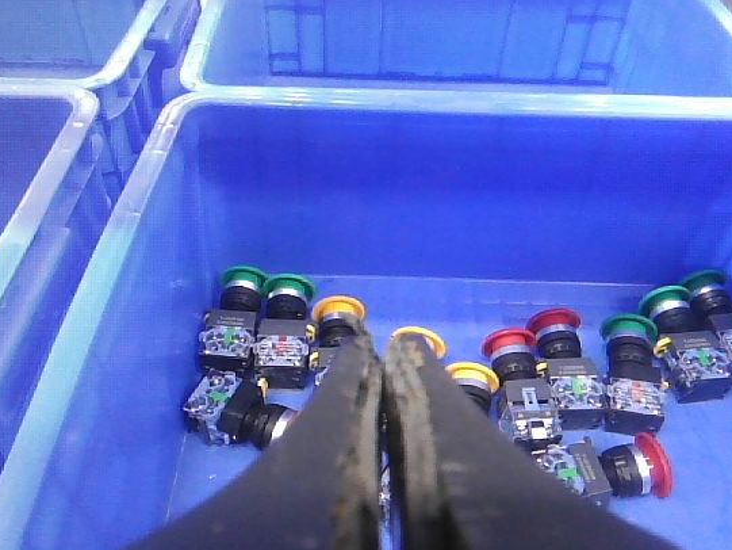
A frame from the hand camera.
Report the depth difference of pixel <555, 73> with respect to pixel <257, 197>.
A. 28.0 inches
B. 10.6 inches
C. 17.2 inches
B
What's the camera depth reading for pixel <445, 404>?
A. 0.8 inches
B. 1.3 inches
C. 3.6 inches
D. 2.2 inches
C
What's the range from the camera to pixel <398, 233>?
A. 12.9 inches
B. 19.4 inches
B
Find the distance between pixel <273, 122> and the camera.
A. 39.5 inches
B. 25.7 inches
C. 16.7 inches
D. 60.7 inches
C
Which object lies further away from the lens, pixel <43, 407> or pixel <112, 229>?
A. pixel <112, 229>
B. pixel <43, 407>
A
